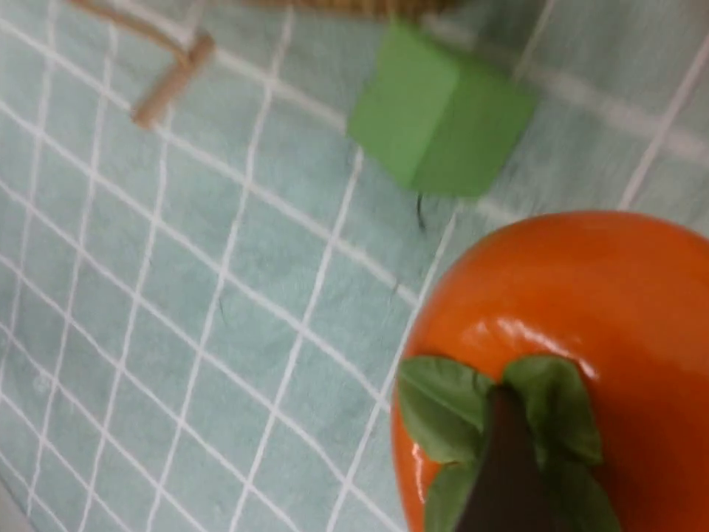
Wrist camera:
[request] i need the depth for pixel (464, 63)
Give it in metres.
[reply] 0.178
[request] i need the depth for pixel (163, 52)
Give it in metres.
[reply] 0.295
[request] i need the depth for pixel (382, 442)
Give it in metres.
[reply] 0.255
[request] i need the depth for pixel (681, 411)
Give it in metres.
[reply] 0.085
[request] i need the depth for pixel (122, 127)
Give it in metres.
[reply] 0.320
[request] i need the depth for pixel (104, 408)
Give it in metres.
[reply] 0.361
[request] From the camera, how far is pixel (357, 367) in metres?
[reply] 0.258
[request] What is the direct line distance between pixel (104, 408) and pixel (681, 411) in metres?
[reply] 0.330
